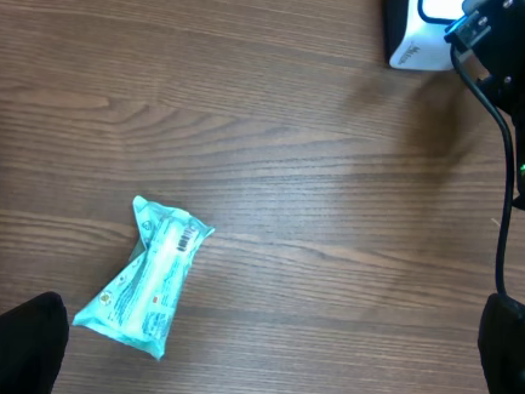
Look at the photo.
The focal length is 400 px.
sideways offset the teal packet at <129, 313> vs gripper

left by 5 in

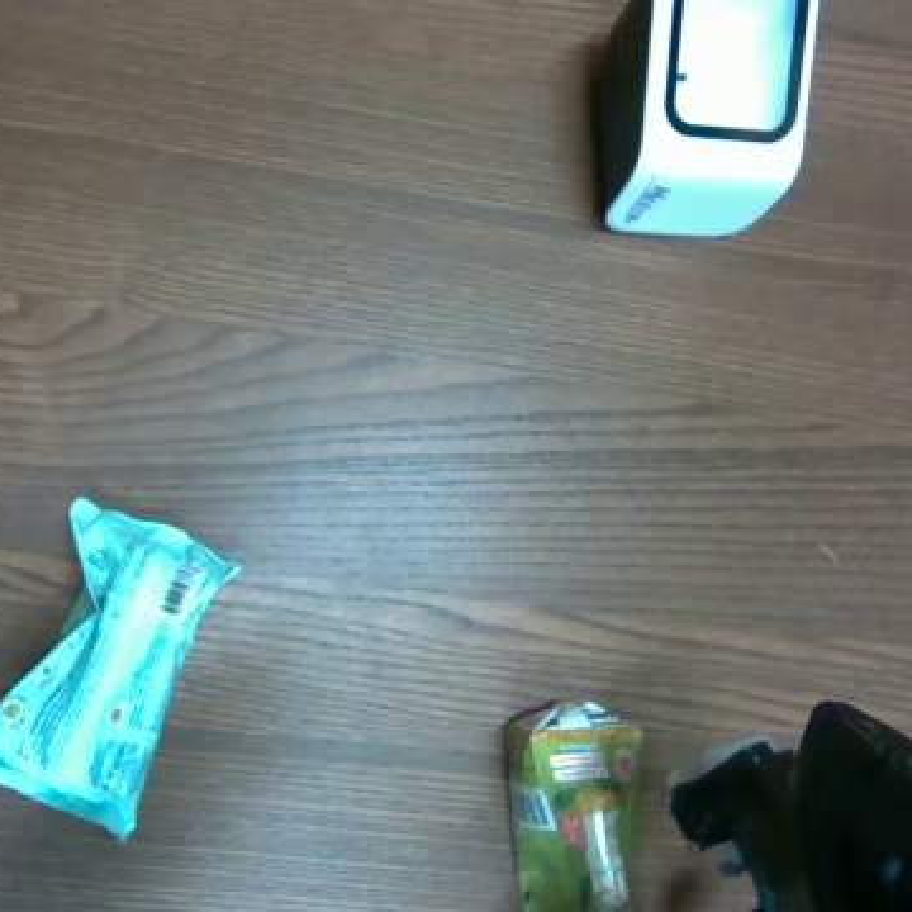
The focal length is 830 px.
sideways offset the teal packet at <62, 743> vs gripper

left by 5 in

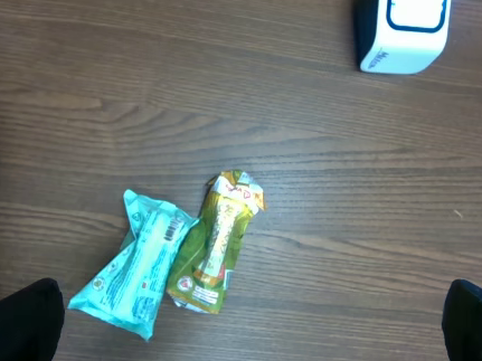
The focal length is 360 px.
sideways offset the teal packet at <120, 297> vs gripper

left by 5 in

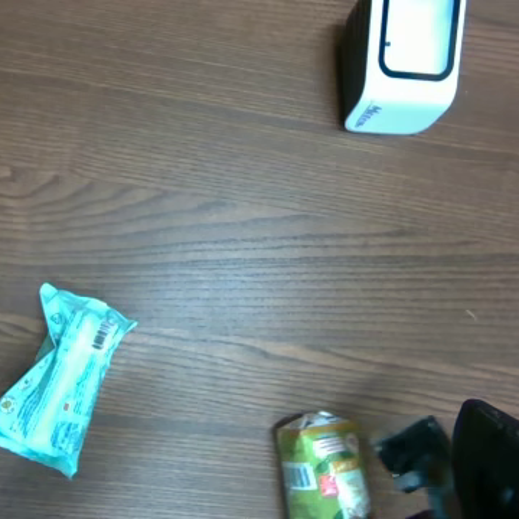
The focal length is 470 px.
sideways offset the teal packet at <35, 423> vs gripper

left by 5 in

